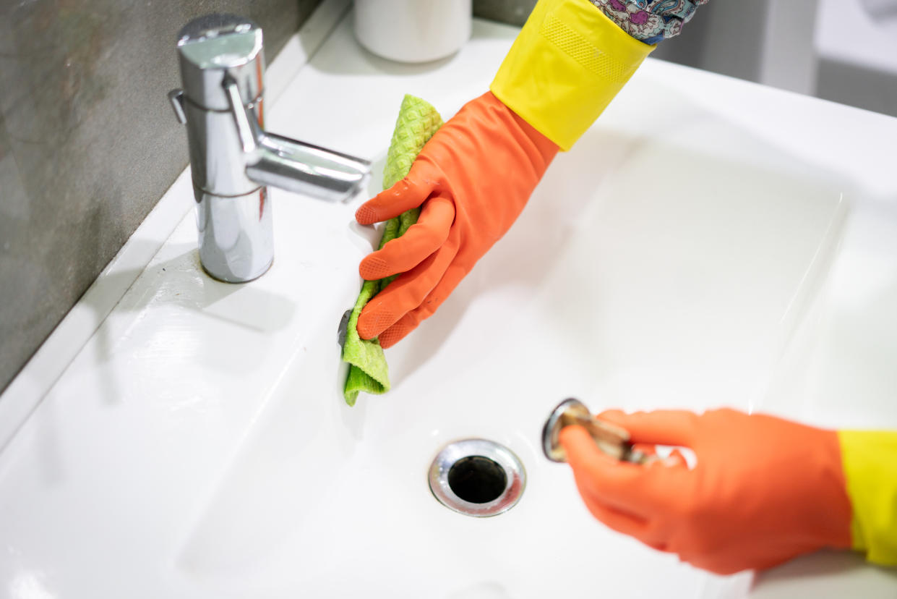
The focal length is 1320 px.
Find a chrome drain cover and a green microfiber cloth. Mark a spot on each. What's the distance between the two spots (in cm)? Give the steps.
Chrome drain cover: at (477, 478), depth ≈ 95.6 cm
Green microfiber cloth: at (394, 170), depth ≈ 91.2 cm
Difference in the image plane ≈ 22.6 cm
Depth difference = 95.6 − 91.2 = 4.4 cm
Straight-line distance = √(difference in the image plane² + depth difference²) = √(22.6² + 4.4²) = 23.0 cm
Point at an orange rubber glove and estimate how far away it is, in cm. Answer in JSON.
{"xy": [724, 490], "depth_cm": 70.6}
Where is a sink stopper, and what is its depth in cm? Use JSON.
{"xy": [595, 428], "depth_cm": 74.0}
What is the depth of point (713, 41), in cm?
121.5
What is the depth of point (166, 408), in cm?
79.2
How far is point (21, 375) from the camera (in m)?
0.793
